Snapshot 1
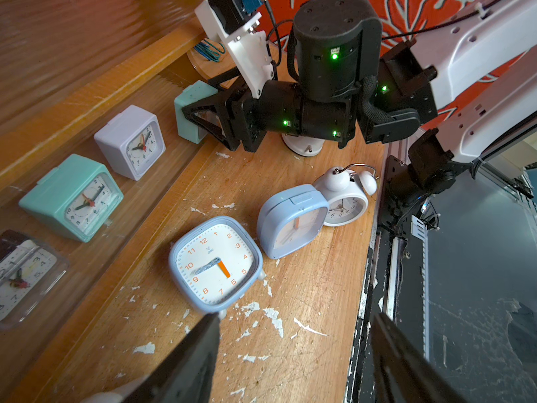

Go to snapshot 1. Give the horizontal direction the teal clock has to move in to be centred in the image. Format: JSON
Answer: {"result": "right"}
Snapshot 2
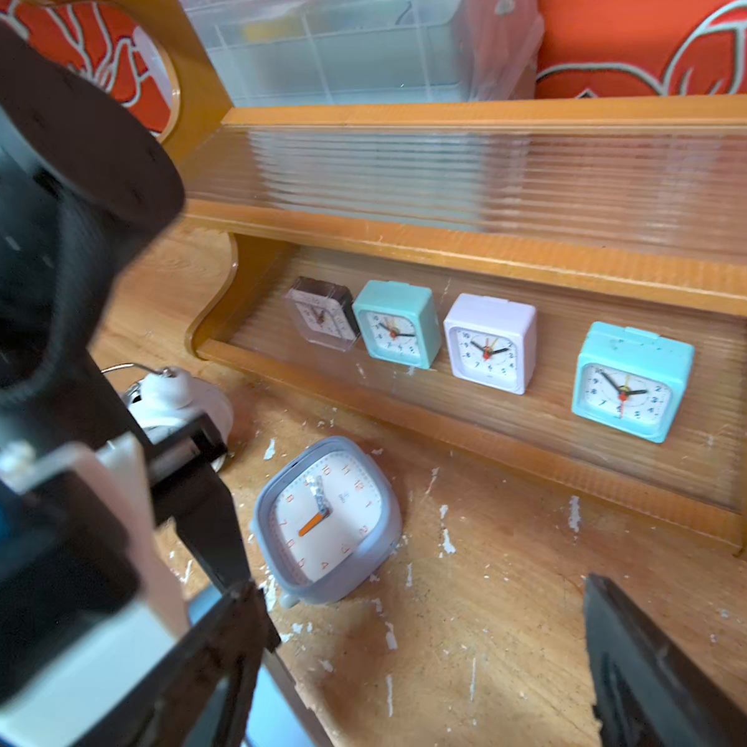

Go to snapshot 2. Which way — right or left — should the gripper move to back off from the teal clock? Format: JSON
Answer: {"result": "left"}
